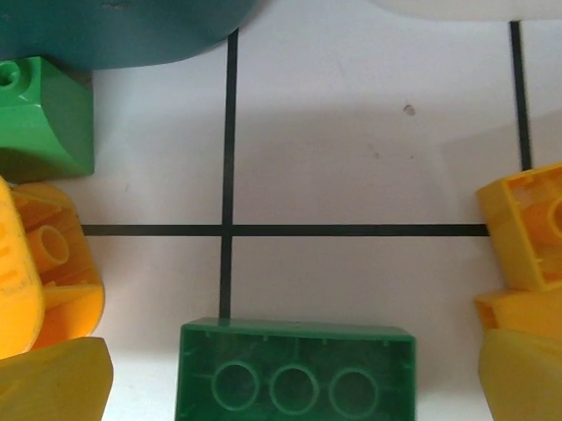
In the gripper frame, how far must I translate up or down so I'm aligned with the upside-down green brick located at [294, 382]? Give it in millimeters. No need to be exact. Leave out the unit. Count up as positive.
-20
Is the gripper going to be short of the upside-down green brick located at [294, 382] even after moving 20 mm in the direction it points?
no
lateral delta fingertips to the upside-down green brick located at [294, 382]
Give it in millimeters. No need to be exact. Leave out the unit. Count right as positive.
1
